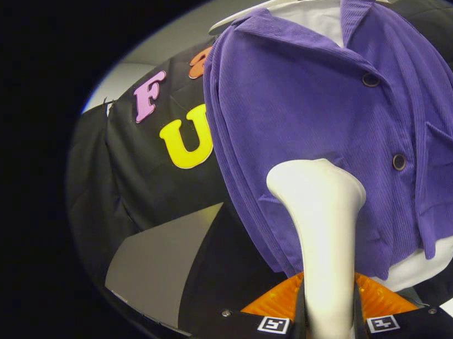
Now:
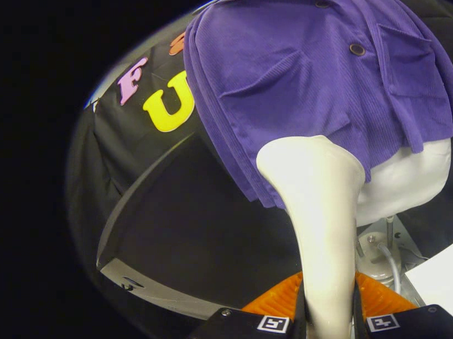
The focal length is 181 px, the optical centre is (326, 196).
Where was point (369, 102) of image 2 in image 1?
[399, 220]
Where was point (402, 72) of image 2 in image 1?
[433, 179]
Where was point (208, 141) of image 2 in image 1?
[235, 214]
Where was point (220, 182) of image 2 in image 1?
[247, 257]
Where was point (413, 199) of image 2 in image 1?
[419, 279]
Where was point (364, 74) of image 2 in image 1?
[400, 192]
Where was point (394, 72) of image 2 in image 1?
[427, 186]
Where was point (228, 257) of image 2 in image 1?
hidden
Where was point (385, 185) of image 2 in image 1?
[397, 273]
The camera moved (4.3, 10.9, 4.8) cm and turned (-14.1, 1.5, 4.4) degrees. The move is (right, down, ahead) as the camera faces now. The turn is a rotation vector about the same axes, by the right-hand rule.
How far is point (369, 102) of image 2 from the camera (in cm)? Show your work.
In image 1: (399, 220)
Lens distortion: too large to triangulate
Estimated depth ≈ 20.0 cm
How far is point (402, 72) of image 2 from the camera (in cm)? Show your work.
In image 1: (433, 179)
Lens distortion: too large to triangulate
Estimated depth ≈ 17.7 cm
